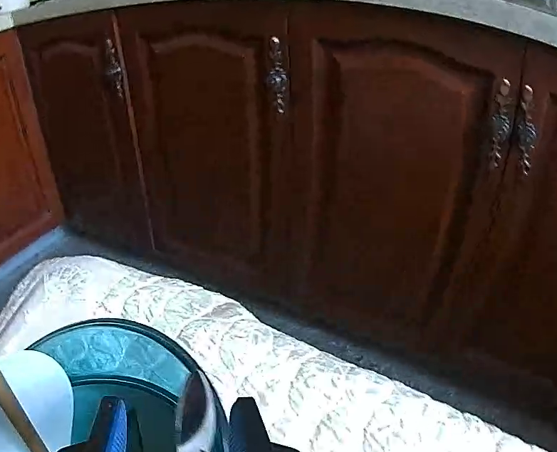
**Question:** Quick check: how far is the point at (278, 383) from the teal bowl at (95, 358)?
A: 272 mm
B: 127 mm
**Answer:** B

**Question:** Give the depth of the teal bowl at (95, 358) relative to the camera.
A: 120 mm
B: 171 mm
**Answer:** B

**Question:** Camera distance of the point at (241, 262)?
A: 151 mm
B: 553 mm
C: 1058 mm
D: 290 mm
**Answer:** C

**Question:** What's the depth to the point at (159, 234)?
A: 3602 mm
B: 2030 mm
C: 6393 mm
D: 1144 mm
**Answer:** D

